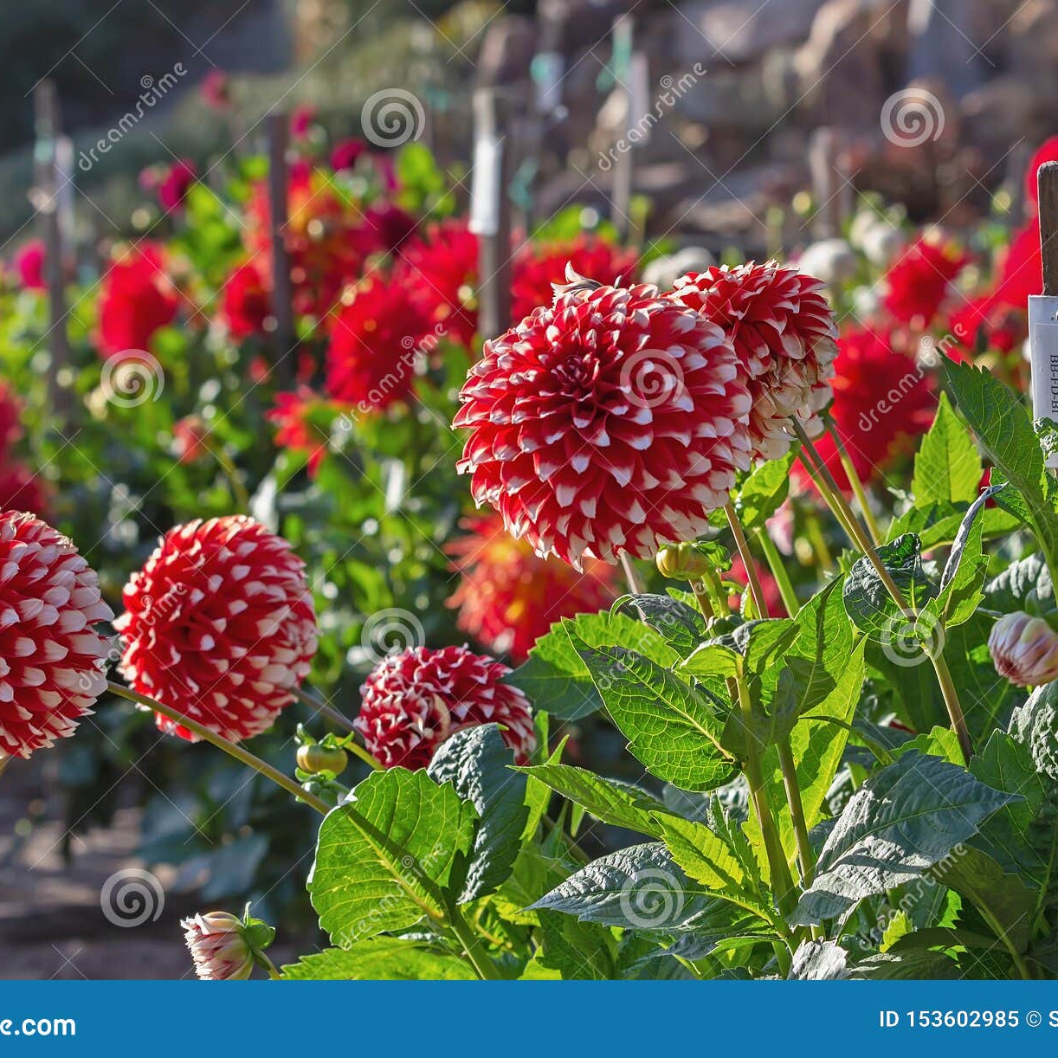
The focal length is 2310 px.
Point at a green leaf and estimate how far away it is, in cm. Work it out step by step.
Pixel: (897, 833)
Endpoints: (792, 919), (972, 777)
Size in the image = sqrt((972 - 792)^2 + (919 - 777)^2) = 229 px
True size ≈ 12.1 cm
Distance = focal length * true size / size in the image = 2310 * 12.1 / 229 = 122.1 cm
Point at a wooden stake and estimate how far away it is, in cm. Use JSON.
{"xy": [1055, 280], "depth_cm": 144.1}
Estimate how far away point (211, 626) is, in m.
1.515
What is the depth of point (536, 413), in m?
1.234
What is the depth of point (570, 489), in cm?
123.3
